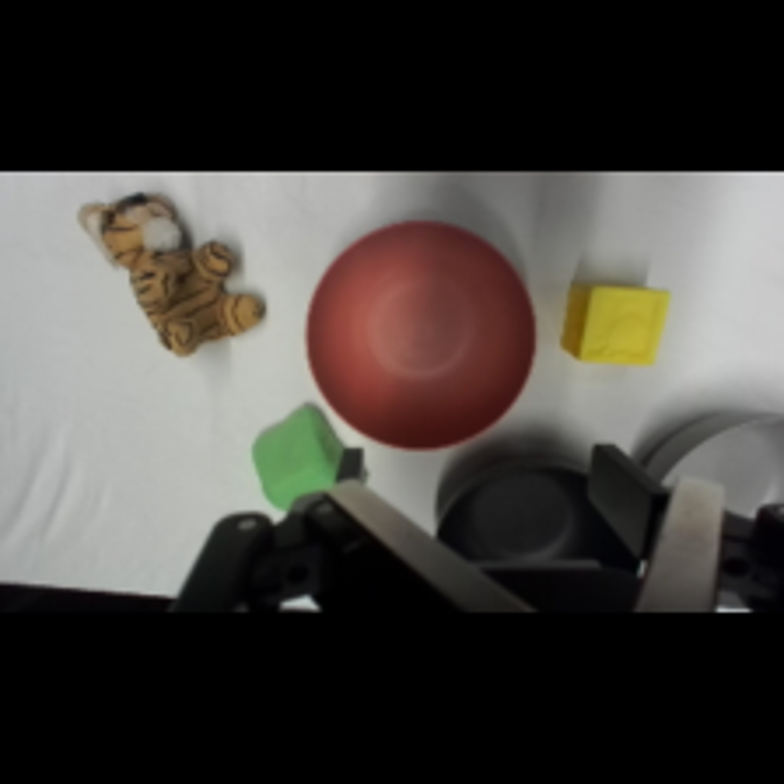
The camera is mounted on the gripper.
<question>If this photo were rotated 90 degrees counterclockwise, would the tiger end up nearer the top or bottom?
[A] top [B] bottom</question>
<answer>[B] bottom</answer>
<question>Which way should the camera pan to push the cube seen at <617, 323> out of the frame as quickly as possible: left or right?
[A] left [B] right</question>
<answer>[A] left</answer>
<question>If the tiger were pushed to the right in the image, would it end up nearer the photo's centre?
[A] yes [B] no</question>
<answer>[A] yes</answer>
